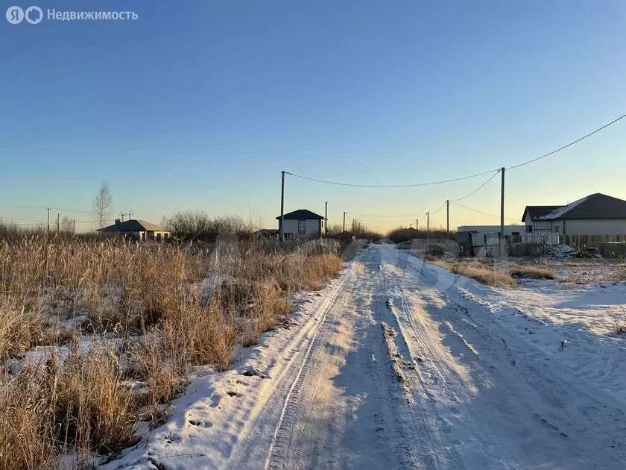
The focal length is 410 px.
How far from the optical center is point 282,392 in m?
4.89

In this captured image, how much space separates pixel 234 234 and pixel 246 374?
20.3 metres

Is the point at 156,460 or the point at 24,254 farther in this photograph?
the point at 24,254

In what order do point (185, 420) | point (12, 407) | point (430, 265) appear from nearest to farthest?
point (12, 407), point (185, 420), point (430, 265)

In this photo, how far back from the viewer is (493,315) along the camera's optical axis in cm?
998

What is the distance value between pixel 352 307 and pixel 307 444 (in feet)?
25.0

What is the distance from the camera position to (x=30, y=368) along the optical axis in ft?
12.7

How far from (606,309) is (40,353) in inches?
484

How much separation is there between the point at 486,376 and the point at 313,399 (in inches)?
99.6

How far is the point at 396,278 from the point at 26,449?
17507mm

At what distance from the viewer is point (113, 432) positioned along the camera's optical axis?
11.4 ft

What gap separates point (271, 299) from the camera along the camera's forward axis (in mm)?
9148

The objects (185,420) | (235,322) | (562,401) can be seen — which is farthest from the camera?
(235,322)

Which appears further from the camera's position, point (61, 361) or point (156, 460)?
point (61, 361)

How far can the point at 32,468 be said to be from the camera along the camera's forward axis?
9.20ft

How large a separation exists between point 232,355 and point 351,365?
1759 millimetres

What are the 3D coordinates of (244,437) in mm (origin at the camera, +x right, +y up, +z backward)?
(-626, -1839, -3764)

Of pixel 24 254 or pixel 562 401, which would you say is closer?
pixel 562 401

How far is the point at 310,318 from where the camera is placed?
9.20 metres

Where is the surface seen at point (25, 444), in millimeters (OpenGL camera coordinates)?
(-1981, -1441, -2855)

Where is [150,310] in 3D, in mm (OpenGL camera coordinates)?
(-2791, -1296, -7098)

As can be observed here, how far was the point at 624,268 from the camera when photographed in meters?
24.7

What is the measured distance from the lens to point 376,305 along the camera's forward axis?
11641 mm
